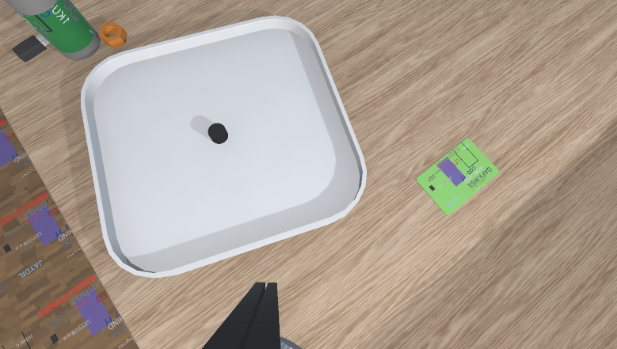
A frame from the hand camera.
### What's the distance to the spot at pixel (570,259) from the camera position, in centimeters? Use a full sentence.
Measured from the camera, the spot at pixel (570,259) is 36.9 cm away.

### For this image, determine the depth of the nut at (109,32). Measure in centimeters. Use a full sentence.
The range from the camera to the nut at (109,32) is 42.5 cm.

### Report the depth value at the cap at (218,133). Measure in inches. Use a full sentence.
In camera coordinates, the cap at (218,133) has a depth of 14.9 in.

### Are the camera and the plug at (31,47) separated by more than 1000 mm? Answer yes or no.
no

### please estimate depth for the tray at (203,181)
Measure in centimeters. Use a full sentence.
Relative to the camera, the tray at (203,181) sits at a depth of 37.8 cm.

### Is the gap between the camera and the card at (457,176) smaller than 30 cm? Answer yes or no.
no

